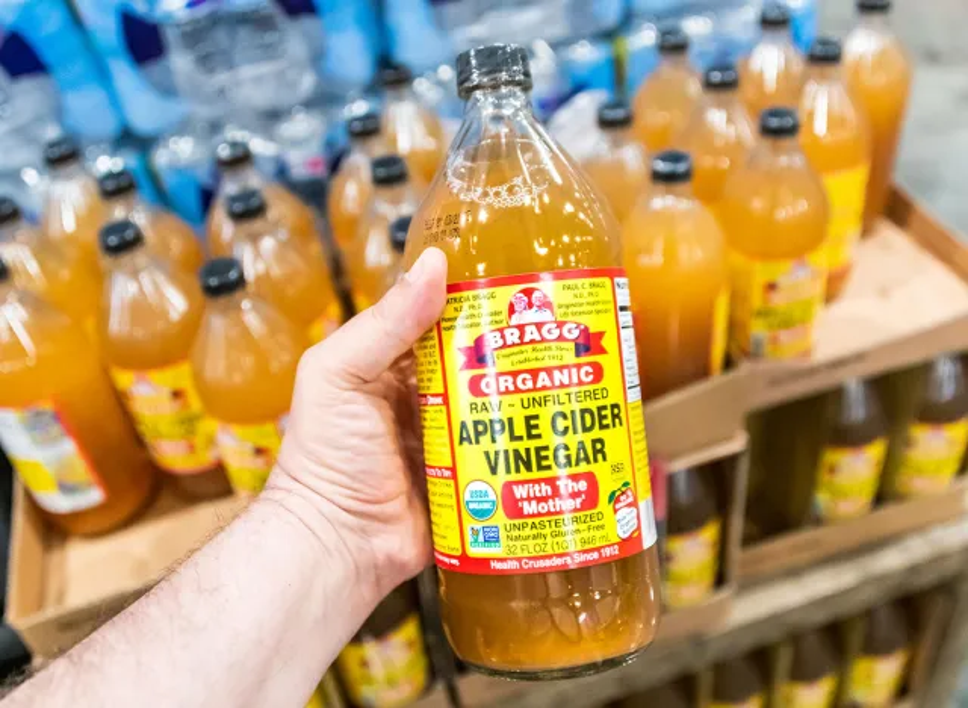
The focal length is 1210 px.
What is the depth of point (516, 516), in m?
0.457
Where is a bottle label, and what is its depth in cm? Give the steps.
Location: (534, 425)
Opposite edges: (534, 274), (537, 571)
Span in pixels = √((537 − 534)² + (571 − 274)²) = 297 px
Physical span ≈ 11.3 cm
Distance from the camera = focal length × physical span ÷ span in pixels = 1210 × 11.3 ÷ 297 = 46.0 cm
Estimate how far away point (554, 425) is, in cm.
45.3
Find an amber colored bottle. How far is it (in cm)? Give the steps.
Location: (508, 381)
Opposite edges: (495, 46), (558, 672)
Span in pixels = √((558 − 495)² + (672 − 46)²) = 629 px
Physical span ≈ 24.6 cm
Distance from the camera = focal length × physical span ÷ span in pixels = 1210 × 24.6 ÷ 629 = 47.3 cm
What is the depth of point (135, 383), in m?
0.627
